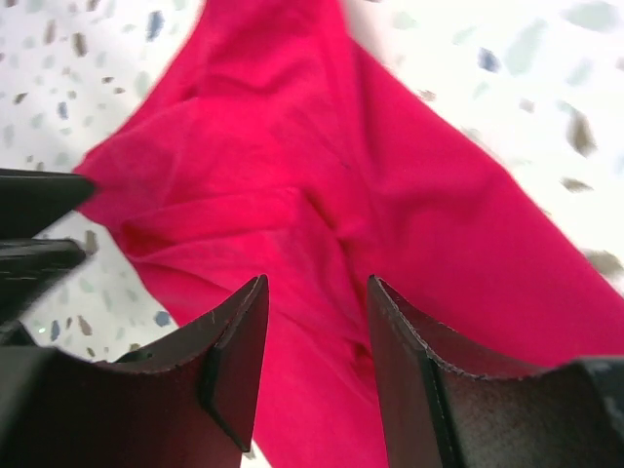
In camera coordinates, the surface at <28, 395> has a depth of 3 centimeters.
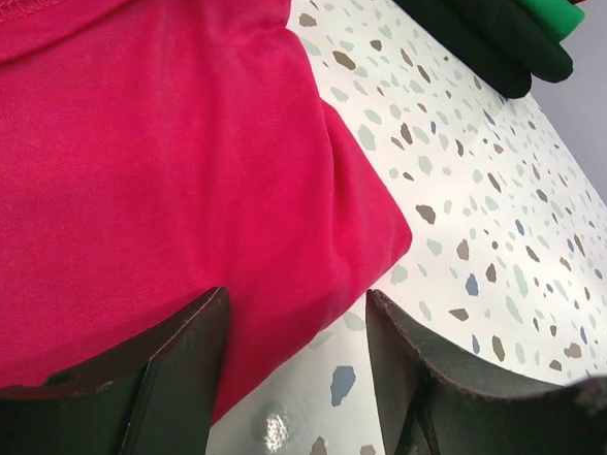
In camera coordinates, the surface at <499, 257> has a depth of 30 centimeters.
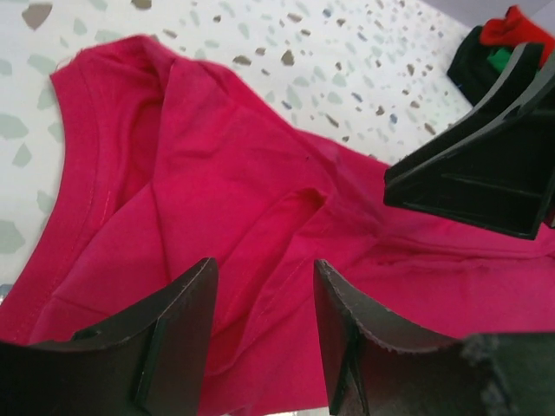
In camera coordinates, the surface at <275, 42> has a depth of 34 centimeters.
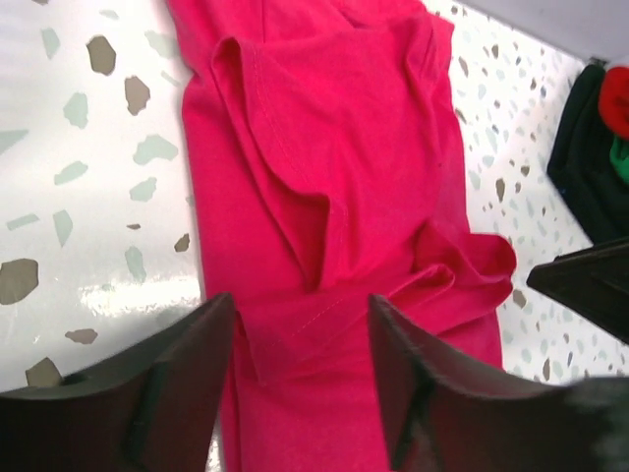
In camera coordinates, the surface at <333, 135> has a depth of 25 centimeters.
